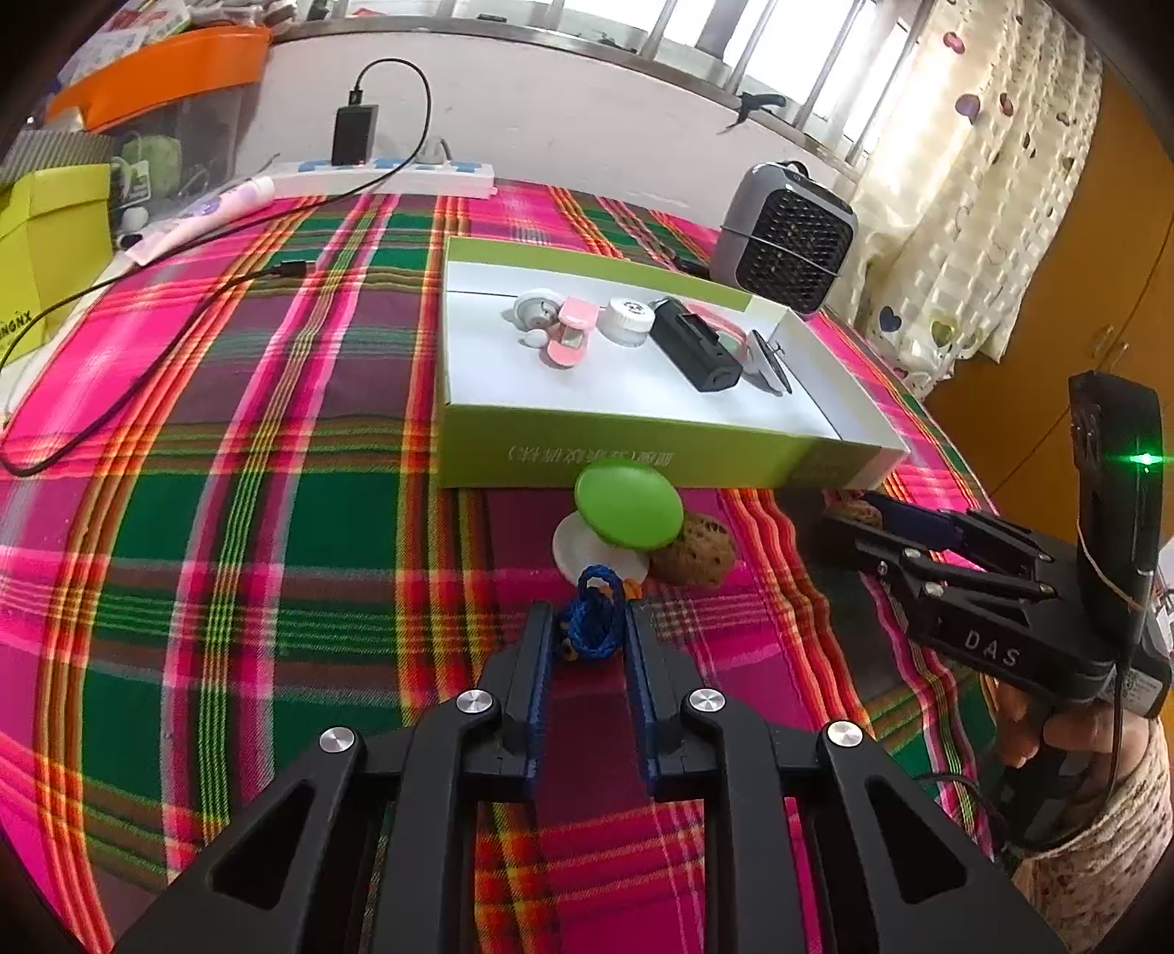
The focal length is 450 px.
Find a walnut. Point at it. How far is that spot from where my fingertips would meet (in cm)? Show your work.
Where the fingertips would meet: at (586, 616), depth: about 13.1 cm
Walnut: at (693, 549), depth: about 13.5 cm
Forward = object depth - fingertip depth = 13.5 - 13.1 = 0.4 cm
Right of the fingertips: about 3.3 cm
Down from the fingertips: about -1.9 cm
Total distance = sqrt(forward^2 + right^2 + down^2) = sqrt(0.4^2 + 3.3^2 + (-1.9)^2) = 3.8 cm
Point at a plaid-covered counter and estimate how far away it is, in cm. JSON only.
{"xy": [220, 514], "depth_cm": 11.3}
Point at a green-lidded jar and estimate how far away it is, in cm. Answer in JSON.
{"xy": [624, 514], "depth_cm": 12.5}
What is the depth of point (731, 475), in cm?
17.7
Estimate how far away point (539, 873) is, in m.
0.083
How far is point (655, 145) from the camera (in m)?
0.490
